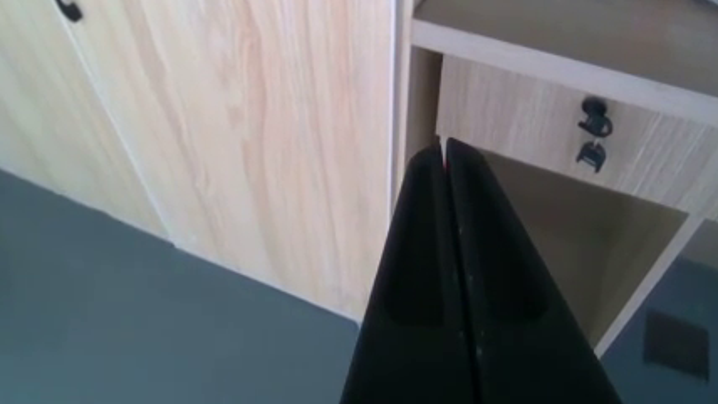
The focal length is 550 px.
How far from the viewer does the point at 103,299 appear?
123.8cm

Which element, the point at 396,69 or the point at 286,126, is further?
the point at 286,126

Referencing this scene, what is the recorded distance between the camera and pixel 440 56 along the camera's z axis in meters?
0.563

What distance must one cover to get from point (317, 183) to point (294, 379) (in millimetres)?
544

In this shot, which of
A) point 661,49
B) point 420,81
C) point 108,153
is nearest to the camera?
point 661,49

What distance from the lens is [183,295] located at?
1233mm

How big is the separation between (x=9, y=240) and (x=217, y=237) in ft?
2.019

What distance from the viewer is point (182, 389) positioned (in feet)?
3.636

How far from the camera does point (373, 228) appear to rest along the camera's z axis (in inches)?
29.51

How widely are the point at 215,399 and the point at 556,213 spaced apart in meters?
0.739

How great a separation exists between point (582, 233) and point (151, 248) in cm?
95.0

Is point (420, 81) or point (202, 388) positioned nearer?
point (420, 81)

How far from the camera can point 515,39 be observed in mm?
466

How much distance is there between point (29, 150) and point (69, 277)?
298 mm

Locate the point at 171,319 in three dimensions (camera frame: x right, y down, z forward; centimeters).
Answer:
(-39.9, 25.1, 120.2)

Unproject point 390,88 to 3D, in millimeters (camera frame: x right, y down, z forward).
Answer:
(31, -113, 540)

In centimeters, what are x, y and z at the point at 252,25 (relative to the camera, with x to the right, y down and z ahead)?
(-10.8, -17.8, 55.6)

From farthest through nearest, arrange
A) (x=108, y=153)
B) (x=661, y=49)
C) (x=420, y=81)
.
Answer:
1. (x=108, y=153)
2. (x=420, y=81)
3. (x=661, y=49)

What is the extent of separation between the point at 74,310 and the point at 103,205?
0.245m

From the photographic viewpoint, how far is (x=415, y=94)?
57.1 centimetres

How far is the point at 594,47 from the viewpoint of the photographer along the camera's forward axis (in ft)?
1.498

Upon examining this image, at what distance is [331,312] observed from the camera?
3.860ft

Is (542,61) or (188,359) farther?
(188,359)
